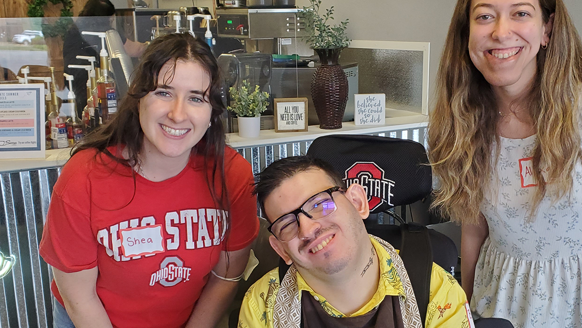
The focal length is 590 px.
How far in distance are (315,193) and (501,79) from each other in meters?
0.48

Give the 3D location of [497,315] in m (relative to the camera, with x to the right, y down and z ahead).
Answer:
(0.51, 0.38, 1.49)

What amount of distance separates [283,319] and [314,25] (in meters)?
1.66

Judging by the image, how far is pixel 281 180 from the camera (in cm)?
130

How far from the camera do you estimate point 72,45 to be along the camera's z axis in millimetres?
2842

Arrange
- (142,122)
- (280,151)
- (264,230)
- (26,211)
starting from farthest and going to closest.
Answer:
(280,151), (26,211), (264,230), (142,122)

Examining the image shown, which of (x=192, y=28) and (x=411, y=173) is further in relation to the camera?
(x=192, y=28)

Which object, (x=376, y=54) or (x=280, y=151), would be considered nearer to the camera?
(x=280, y=151)

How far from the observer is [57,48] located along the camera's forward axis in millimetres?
2890

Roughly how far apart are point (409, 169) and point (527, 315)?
45 centimetres

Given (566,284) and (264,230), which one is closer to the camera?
(566,284)

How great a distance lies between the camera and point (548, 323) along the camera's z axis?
4.66 ft

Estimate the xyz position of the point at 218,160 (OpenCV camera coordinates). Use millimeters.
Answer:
(-182, -9, 1475)

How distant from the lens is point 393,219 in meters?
2.40

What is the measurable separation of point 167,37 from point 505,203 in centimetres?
89

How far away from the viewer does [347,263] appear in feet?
4.08

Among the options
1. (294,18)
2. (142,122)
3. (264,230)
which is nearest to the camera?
(142,122)

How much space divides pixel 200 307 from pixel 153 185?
14.2 inches

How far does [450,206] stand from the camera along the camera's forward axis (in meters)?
1.52

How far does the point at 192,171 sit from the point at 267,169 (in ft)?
0.76

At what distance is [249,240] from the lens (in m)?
1.52

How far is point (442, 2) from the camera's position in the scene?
3.04 m

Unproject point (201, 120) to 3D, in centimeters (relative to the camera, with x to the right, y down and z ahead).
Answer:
(-21, -10, 134)
